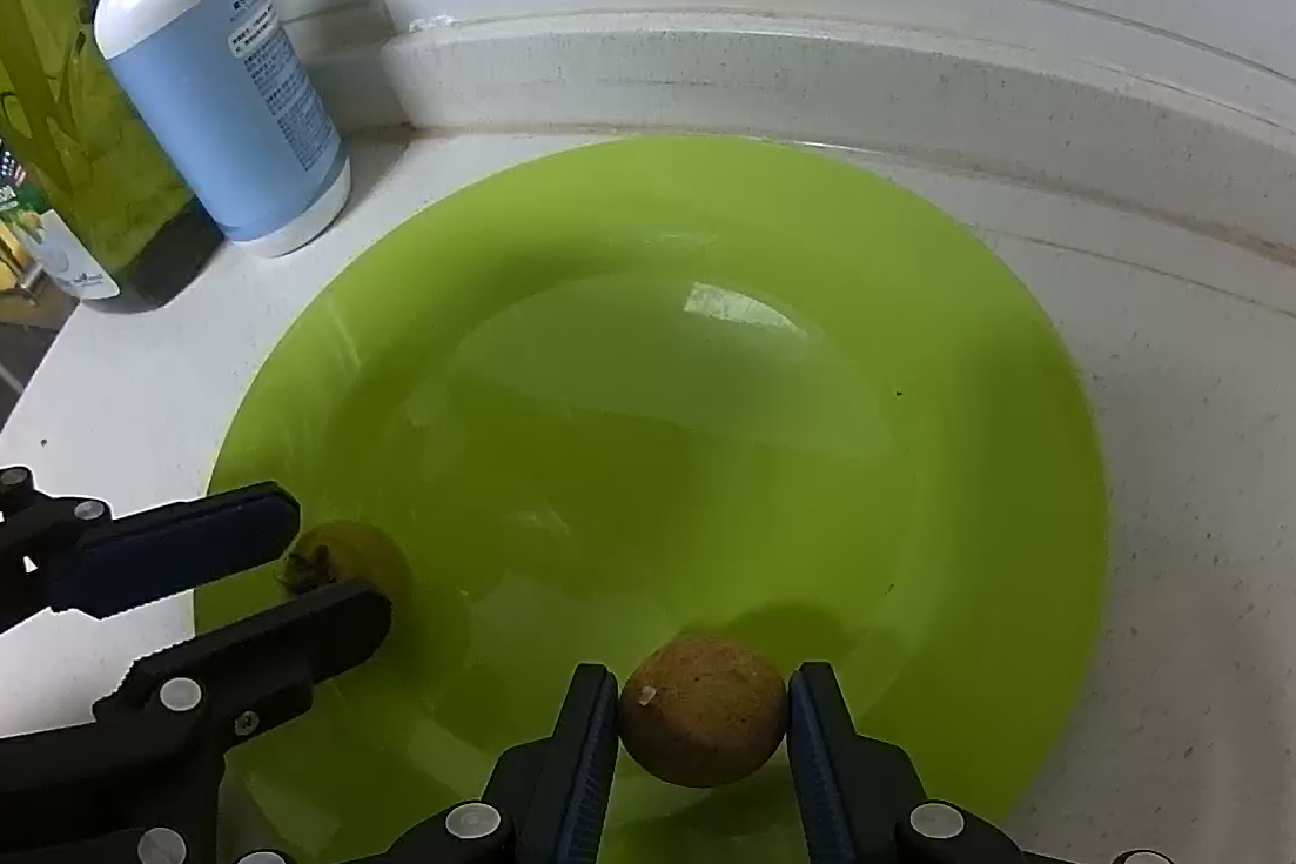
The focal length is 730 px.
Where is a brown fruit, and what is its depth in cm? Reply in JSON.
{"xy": [704, 704], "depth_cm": 10.8}
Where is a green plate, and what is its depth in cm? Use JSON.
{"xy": [986, 340], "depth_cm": 15.9}
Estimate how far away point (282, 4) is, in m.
0.22
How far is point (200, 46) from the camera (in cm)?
15.4
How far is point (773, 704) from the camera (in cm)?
11.2
